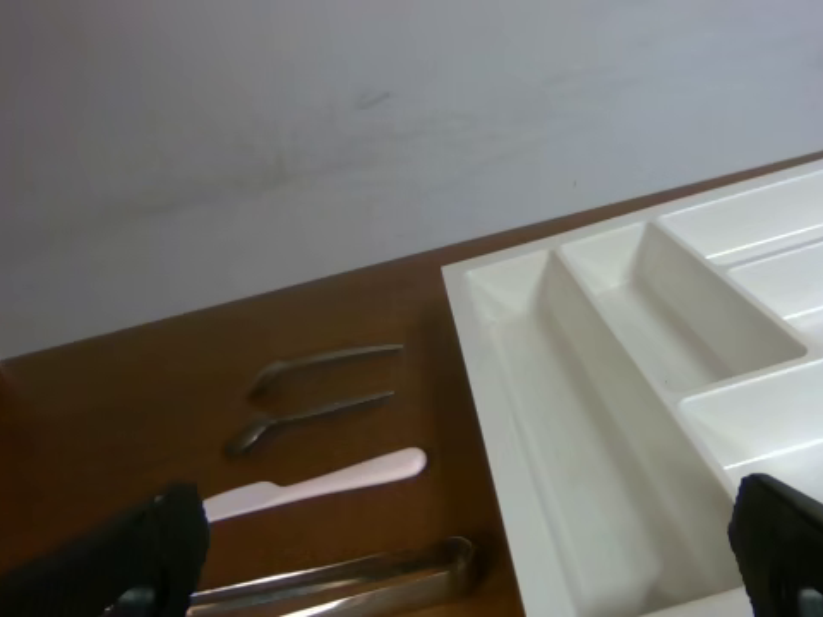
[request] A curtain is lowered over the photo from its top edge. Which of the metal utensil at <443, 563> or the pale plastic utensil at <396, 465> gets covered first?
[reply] The pale plastic utensil
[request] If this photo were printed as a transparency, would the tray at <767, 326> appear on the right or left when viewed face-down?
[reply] Left
